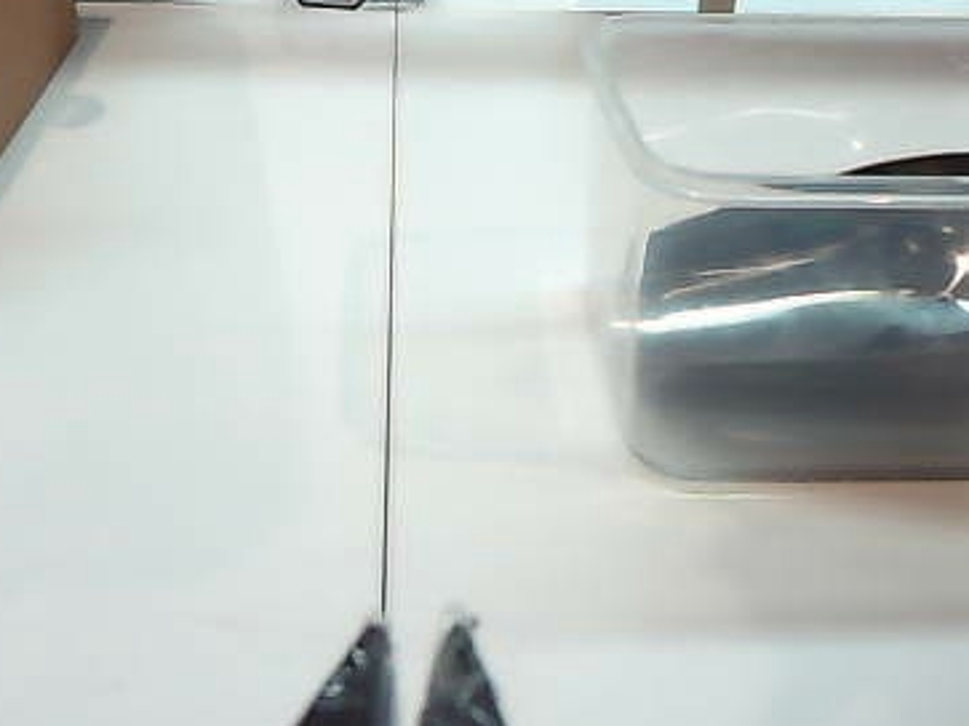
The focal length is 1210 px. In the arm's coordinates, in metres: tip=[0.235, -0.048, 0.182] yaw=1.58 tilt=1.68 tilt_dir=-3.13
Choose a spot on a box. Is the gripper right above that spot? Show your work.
Box: at (815, 318)
Going straight down, the gripper lands: below the picture
Error right in the picture: about 0.089 m
Error up in the picture: about 0.223 m
Picture right, in the arm's axes = (cos(yaw), sin(yaw)) = (cos(1.58), sin(1.58)) = (-0.009, 1.000)
Picture up, in the arm's axes = (-sin(yaw), cos(yaw)) = (-1.000, -0.009)
Move = error right * picture right + error up * picture up = 0.089 * (-0.009, 1.000) + 0.223 * (-1.000, -0.009) = (-0.224, 0.087) m
Target = tip + move = (0.235, -0.048) + (-0.224, 0.087) = (0.011, 0.039) m
Length of the move = sqrt((-0.224)^2 + 0.087^2) = 0.240 m
Lined up (within 0.02 m)? 0.240 >= 0.02, so no
